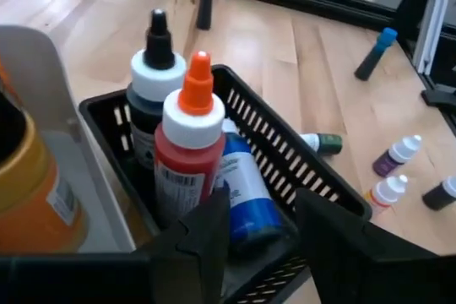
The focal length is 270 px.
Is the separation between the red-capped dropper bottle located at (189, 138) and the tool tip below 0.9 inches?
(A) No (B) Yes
(A) No
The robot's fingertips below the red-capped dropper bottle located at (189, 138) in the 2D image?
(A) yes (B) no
(A) yes
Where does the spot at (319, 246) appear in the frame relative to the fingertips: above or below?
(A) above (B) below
(B) below
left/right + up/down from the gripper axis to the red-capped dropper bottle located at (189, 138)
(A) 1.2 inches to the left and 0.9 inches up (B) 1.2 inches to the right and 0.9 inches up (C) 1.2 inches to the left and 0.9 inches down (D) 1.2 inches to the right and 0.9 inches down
(A) 1.2 inches to the left and 0.9 inches up
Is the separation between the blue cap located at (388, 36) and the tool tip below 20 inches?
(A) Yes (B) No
(A) Yes
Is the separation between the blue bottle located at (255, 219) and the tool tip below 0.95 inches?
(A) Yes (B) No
(B) No
